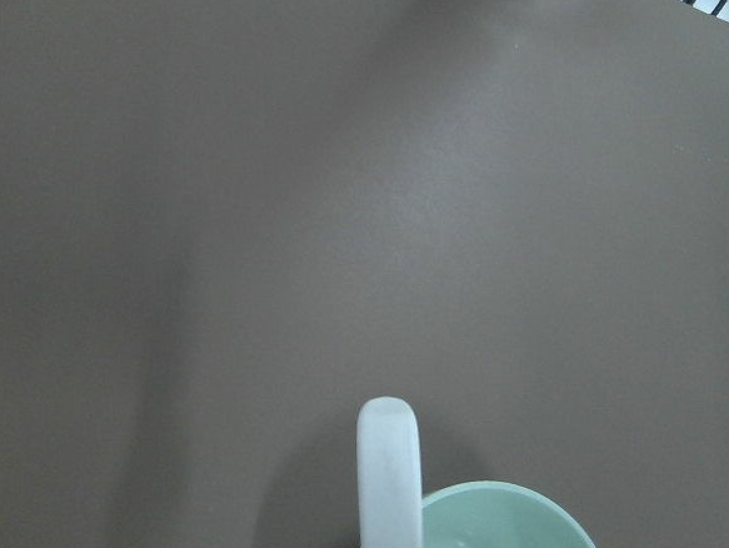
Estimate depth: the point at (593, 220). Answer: 38 cm.
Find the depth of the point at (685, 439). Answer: 37 cm.
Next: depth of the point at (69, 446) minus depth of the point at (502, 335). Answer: -9 cm.
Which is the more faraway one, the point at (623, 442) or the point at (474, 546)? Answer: The point at (623, 442).
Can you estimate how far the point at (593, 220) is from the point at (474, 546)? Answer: 22 cm.
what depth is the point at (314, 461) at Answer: 29 cm.
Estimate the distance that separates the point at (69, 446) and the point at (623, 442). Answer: 30 cm.
